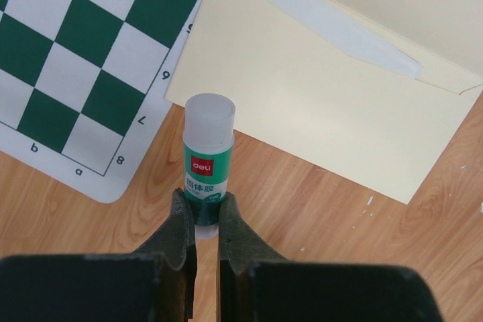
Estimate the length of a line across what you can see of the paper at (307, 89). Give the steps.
True size ≈ 21.8 cm
Edges: (190, 37), (443, 149)
Size in the image = sqrt((443 - 190)^2 + (149 - 37)^2) = 277 px
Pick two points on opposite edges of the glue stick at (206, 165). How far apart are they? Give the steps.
True size ≈ 1.8 cm
Edges: (184, 165), (229, 166)
Size in the image = sqrt((229 - 184)^2 + (166 - 165)^2) = 45 px
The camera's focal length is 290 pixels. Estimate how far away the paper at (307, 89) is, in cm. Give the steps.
Depth = focal length * true size / size in the image = 290 * 21.8 / 277 = 22.8 cm
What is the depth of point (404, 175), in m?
0.237
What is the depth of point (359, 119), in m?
0.223
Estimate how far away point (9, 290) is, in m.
0.032
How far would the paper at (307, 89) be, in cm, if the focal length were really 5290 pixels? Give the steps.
Depth = focal length * true size / size in the image = 5290 * 21.8 / 277 = 416.3 cm
